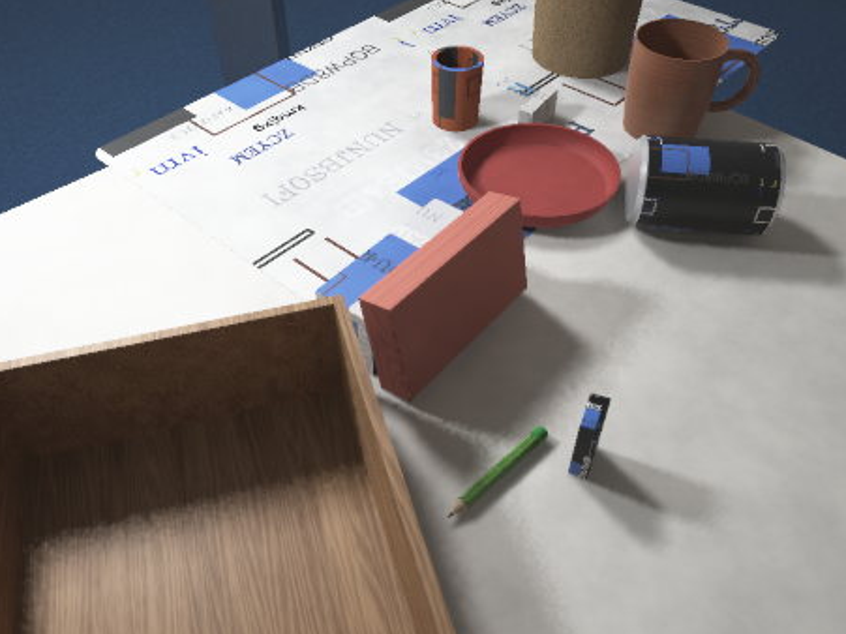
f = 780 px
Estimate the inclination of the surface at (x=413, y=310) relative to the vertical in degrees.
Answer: around 11°
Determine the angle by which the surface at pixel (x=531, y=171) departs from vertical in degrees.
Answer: around 90°
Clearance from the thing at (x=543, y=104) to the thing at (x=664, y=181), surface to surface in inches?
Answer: around 4.6 inches
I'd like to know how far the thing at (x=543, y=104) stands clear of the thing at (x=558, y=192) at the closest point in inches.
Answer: around 0.4 inches
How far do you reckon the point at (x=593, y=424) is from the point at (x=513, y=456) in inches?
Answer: around 2.4 inches
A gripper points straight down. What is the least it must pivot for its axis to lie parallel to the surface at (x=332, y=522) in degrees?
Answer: around 90°
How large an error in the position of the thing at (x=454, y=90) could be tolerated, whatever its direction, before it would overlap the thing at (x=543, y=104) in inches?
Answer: around 1.6 inches
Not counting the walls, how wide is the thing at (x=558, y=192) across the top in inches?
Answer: around 5.3 inches
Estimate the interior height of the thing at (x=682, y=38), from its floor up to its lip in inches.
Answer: around 3.4 inches
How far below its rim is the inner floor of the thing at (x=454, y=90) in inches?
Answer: around 2.4 inches
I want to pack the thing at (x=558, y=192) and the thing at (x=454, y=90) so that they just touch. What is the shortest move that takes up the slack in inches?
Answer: around 1.5 inches
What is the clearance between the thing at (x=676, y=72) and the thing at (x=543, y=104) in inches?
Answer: around 2.5 inches
